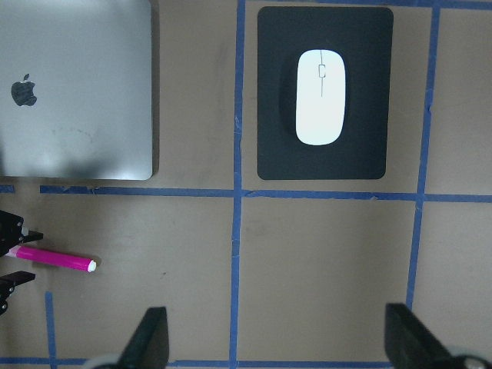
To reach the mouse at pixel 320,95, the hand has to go right.
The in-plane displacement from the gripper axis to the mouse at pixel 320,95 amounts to 7.2 cm right and 13.2 cm up.
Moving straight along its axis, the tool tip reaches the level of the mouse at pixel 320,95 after 27.5 cm.
